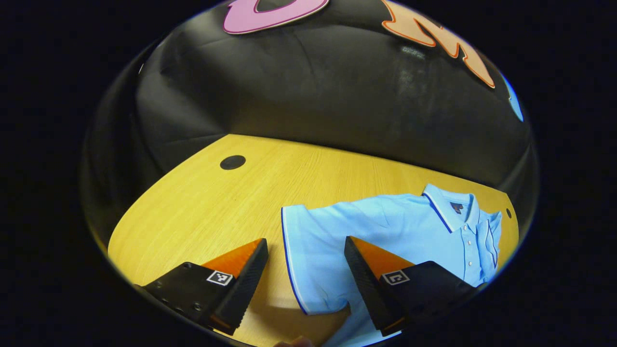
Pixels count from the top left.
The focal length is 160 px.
**Question:** which is nearer, the spot at pixel (187, 177) or the spot at pixel (238, 240)
Reply in plain English.
**Answer:** Going with the spot at pixel (238, 240).

**Question:** Depth-wise, the spot at pixel (398, 165) or the spot at pixel (289, 86): which comes first? Reply in plain English.
**Answer:** That's the spot at pixel (289, 86).

**Question:** How far does the camera sit from the spot at pixel (396, 92) in m? Reply in plain English.
**Answer:** Estimated at 0.20 metres.

**Question:** how far away is the spot at pixel (193, 143) from the camera in this shot
Report lengths in m. Reply in plain English.
**Answer:** Approximately 0.37 metres.

**Question:** Compute the depth of the spot at pixel (311, 213) in camera coordinates. Report lengths in m. Reply in plain English.
**Answer:** The camera is 0.18 metres from the spot at pixel (311, 213).

